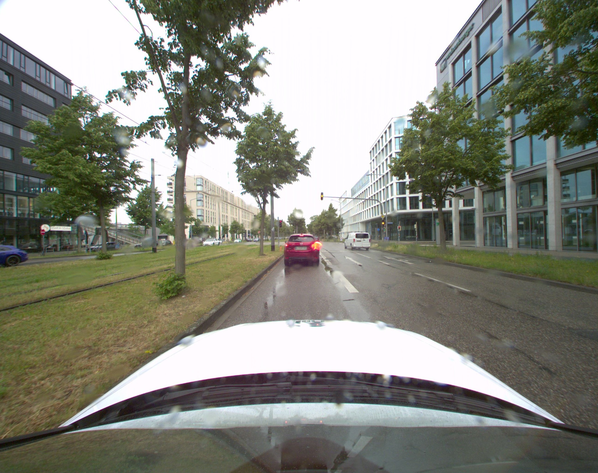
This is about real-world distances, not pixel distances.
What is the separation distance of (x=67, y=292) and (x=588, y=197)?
103ft

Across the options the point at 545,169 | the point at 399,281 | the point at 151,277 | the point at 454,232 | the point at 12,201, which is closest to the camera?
the point at 399,281

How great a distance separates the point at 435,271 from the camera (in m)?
9.42

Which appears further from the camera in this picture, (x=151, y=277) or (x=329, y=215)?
(x=329, y=215)

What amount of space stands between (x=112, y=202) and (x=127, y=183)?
215 cm

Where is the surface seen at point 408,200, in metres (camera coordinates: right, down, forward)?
(23.53, -7.58, 49.98)

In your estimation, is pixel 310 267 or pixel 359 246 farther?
pixel 359 246

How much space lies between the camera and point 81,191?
42.3 feet

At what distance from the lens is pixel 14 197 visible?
30338 millimetres

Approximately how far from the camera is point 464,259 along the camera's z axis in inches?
454

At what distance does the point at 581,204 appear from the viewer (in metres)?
17.8

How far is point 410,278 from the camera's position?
25.8ft

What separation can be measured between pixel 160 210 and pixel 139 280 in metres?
33.3

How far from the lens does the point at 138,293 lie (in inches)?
230

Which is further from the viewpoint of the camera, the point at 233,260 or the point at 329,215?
the point at 329,215

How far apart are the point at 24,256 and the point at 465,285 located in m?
25.2

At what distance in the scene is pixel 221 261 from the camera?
13.0 m

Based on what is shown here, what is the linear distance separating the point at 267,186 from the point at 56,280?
31.8 feet

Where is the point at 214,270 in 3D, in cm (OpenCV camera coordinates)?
(-374, 147, 943)

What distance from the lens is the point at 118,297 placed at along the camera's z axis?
5.53 metres

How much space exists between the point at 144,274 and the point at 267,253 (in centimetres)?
961

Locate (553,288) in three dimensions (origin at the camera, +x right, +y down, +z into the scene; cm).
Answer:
(697, 146, 623)

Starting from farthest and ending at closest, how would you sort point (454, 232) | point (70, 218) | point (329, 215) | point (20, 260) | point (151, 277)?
point (329, 215) → point (454, 232) → point (70, 218) → point (20, 260) → point (151, 277)
